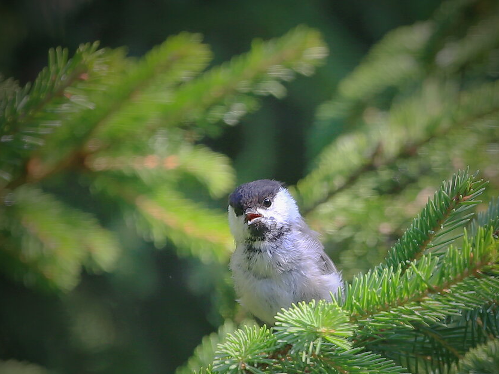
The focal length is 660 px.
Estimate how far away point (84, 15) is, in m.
0.301
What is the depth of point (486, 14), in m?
0.265
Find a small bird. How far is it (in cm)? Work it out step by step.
Position in the image: (276, 252)
Endpoints: (248, 184), (296, 301)
Size in the image = √((296 - 248)² + (301 - 184)²) = 126 px
Real size ≈ 4.4 cm
Distance from the camera = focal length · real size / size in the image = 660 · 4.4 / 126 = 23.0 cm
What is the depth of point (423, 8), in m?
0.307
